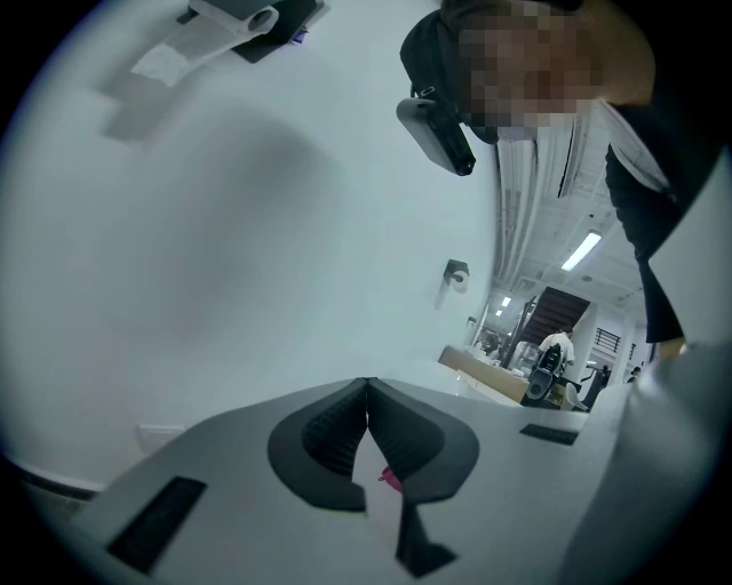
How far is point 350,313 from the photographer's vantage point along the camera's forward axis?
0.421 meters

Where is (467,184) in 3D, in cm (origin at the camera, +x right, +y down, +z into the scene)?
(55.7, -59.3, 79.0)

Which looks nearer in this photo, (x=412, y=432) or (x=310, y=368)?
(x=412, y=432)

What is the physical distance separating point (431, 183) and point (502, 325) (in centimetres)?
587.5

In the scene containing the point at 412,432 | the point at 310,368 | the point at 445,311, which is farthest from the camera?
the point at 445,311

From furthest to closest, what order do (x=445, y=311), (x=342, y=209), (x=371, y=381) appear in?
(x=445, y=311)
(x=342, y=209)
(x=371, y=381)

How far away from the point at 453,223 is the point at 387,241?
1.731ft

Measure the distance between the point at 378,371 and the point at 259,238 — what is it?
1.980ft

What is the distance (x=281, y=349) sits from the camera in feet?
1.007

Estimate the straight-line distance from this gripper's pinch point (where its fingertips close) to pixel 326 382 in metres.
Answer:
0.390

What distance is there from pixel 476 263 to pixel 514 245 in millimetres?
1685

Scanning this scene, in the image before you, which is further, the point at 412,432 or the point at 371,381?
the point at 371,381

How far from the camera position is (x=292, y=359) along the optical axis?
1.083 feet

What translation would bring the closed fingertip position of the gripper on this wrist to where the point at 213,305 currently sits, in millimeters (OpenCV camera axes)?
(-231, -32, 92)

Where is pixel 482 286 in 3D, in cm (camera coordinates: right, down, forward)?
(169.6, -7.0, 226.8)

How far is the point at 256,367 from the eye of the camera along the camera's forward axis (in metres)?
0.275

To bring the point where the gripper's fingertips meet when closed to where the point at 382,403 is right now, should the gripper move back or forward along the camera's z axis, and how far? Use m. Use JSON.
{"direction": "back", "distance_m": 0.023}

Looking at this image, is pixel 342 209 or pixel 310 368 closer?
pixel 342 209

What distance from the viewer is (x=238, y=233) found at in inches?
8.02

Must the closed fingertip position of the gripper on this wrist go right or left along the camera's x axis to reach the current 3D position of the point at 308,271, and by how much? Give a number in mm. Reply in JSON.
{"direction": "left", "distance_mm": 115}

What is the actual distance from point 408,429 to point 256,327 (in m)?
0.282

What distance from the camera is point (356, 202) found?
13.14 inches

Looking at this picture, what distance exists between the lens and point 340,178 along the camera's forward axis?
0.950 ft

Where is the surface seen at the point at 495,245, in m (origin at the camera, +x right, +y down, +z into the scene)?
(2.178, -0.778, 2.472)

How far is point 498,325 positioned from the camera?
4.654 metres

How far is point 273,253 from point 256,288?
0.205 ft

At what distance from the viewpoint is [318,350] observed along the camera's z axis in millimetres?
378
